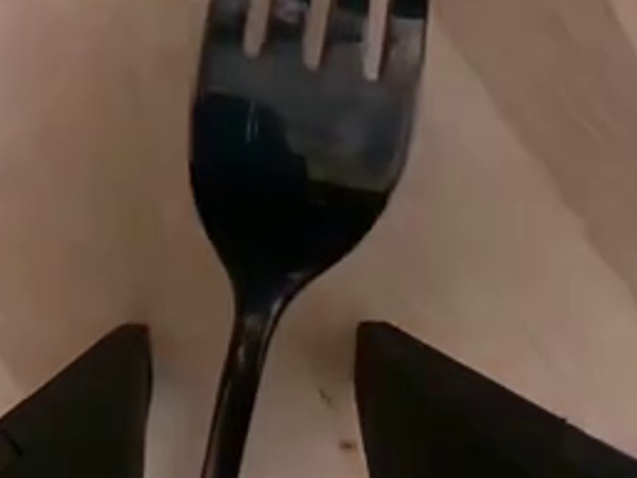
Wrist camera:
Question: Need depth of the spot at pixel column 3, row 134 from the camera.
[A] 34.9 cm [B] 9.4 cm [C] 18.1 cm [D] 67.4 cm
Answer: [B] 9.4 cm

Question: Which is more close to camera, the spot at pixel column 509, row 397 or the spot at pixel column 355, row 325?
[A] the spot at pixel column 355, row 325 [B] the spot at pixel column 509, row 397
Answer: [B] the spot at pixel column 509, row 397

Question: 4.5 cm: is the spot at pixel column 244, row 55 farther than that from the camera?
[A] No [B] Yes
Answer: [B] Yes

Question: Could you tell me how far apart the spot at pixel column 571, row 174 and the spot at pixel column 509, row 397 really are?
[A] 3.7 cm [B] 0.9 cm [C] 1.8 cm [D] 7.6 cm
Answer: [A] 3.7 cm

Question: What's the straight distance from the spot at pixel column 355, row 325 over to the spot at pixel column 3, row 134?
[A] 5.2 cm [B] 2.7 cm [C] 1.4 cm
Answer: [A] 5.2 cm

